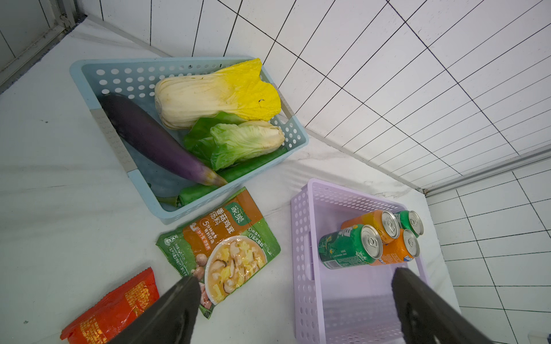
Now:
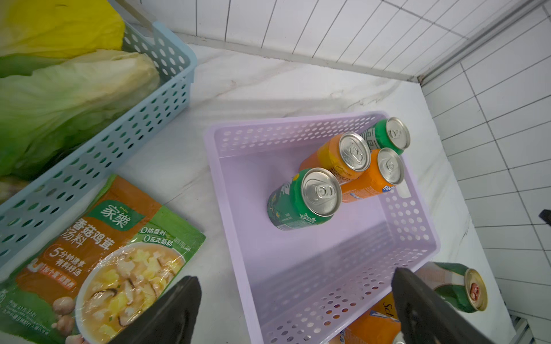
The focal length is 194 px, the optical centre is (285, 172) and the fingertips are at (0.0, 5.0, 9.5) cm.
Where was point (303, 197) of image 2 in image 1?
[361, 239]
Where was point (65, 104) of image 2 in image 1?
[255, 145]
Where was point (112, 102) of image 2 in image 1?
[268, 149]
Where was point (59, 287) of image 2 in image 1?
[202, 246]
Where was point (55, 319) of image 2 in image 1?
[195, 267]
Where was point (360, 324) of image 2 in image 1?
out of view
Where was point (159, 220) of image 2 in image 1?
[258, 226]
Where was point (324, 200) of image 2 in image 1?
[372, 247]
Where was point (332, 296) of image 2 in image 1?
[355, 335]
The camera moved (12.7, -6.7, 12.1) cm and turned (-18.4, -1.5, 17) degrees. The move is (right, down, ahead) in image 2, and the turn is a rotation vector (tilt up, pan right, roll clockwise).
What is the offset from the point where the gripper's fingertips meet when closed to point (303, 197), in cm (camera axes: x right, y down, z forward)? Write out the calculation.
In image 1: (361, 239)
Lens distortion: small
Corrected for the turn = (361, 239) rotated by (18.4, 1.5, -17) degrees = (371, 151)
Parallax in x = 371 - 303 = 68 px
Pixels from centre = 371 - 285 = 86 px
Depth = (focal length * move right - pixels from centre * move ahead) / parallax = (194 * 12.7 - 86 * 12.1) / 68 = (2463.8 - 1040.6) / 68 = 1423.2 / 68 = 20.9 cm
Right of the camera ≈ 2.0 cm
Down from the camera ≈ 2.5 cm
From the fingertips = (right, down, depth) - fingertips = (2.0, 2.5, 20.9) - (0.0, 5.0, 9.5) = (2.0, -2.5, 11.4) cm
Would closing now pinch that exact spot? no
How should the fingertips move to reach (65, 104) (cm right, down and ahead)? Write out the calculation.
In image 1: (255, 145)
Lens distortion: small
Corrected for the turn = (255, 145) rotated by (18.4, 1.5, -17) degrees = (241, 88)
Parallax in x = 241 - 65 = 176 px
Pixels from centre = 241 - 285 = -44 px
Depth = (focal length * move right - pixels from centre * move ahead) / parallax = (194 * 12.7 - (-44) * 12.1) / 176 = (2463.8 - (-532.4)) / 176 = 2996.2 / 176 = 17.0 cm
Right of the camera ≈ -19.3 cm
Down from the camera ≈ -5.6 cm
From the fingertips = (right, down, depth) - fingertips = (-19.3, -5.6, 17.0) - (0.0, 5.0, 9.5) = (-19.3, -10.6, 7.5) cm
Would closing now pinch that exact spot? no
